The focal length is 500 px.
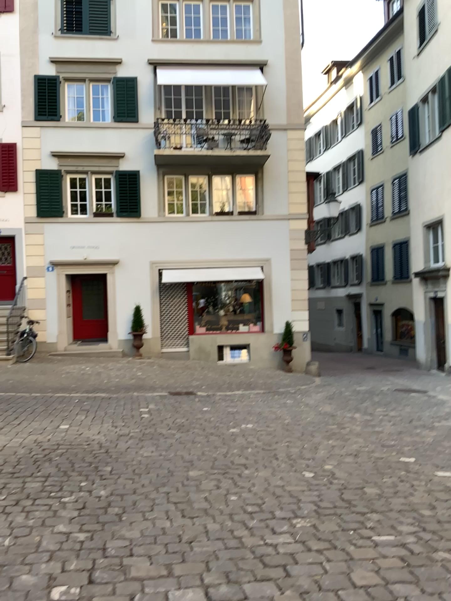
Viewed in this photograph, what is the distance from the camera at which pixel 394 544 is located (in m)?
2.76

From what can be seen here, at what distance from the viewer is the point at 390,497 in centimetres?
345

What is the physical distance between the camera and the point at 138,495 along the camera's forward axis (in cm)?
346

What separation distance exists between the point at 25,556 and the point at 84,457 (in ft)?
5.62

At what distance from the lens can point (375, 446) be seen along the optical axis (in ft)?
15.3

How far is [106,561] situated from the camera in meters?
2.56

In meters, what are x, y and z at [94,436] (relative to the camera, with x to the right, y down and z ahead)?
(-1.30, 1.42, 4.99)

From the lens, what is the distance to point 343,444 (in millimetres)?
4738

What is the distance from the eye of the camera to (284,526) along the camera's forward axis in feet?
9.79

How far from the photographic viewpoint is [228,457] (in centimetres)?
434

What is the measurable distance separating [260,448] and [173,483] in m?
1.17

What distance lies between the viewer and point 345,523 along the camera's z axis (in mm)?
3021

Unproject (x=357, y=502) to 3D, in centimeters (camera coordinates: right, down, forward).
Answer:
(89, 140, 336)

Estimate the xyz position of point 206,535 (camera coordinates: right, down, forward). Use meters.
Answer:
(-0.10, 1.38, 2.86)
